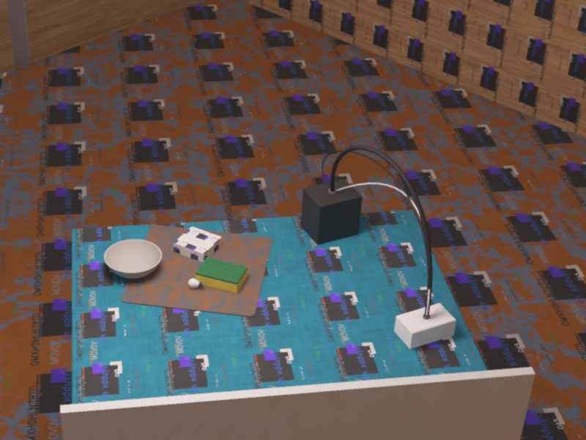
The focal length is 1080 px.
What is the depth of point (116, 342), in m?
2.348
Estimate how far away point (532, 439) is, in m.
3.459
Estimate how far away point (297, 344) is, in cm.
237.2
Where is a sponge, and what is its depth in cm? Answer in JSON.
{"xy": [221, 274], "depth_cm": 251.2}
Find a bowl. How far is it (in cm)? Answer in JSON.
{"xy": [132, 258], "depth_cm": 259.0}
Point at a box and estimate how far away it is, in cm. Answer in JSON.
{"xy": [197, 244], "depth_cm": 261.4}
